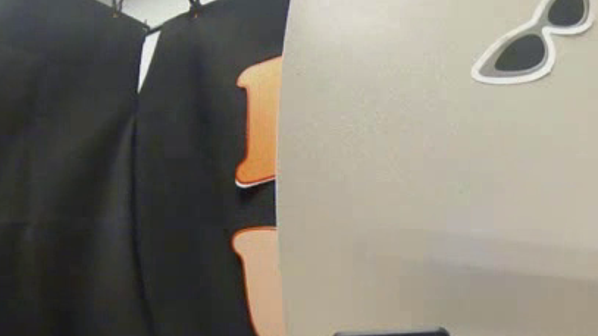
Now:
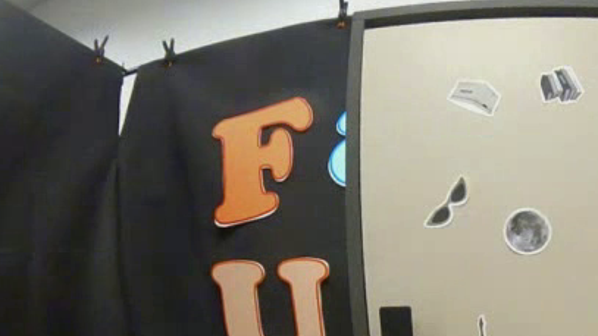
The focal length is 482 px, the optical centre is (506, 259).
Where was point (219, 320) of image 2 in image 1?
[241, 296]
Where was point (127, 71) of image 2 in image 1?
[150, 28]
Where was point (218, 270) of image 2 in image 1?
[239, 239]
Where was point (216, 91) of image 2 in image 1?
[242, 39]
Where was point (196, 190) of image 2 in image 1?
[219, 148]
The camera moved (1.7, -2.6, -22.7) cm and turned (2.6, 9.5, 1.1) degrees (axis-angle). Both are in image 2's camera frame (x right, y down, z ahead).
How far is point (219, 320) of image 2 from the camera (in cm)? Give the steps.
Match in image 1: (241, 296)
Lens distortion: too large to triangulate
Estimated depth: about 95.7 cm
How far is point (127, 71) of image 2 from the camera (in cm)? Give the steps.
Match in image 1: (150, 28)
Lens distortion: too large to triangulate
Estimated depth: about 94.8 cm
